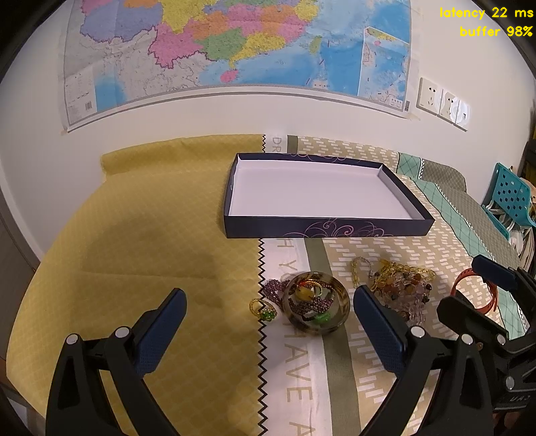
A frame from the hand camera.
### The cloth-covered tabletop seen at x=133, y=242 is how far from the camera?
218 mm.

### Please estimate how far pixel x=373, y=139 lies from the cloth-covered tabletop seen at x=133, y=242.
525 mm.

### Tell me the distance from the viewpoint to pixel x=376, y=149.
418 mm.

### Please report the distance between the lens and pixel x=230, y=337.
149 mm.

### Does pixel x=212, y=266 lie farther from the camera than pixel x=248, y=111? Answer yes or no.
No.

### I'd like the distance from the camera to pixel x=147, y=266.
193 mm.

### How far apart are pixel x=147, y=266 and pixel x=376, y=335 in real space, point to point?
215 mm.

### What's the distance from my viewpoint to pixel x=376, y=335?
78 mm.

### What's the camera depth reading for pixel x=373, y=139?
418 mm.

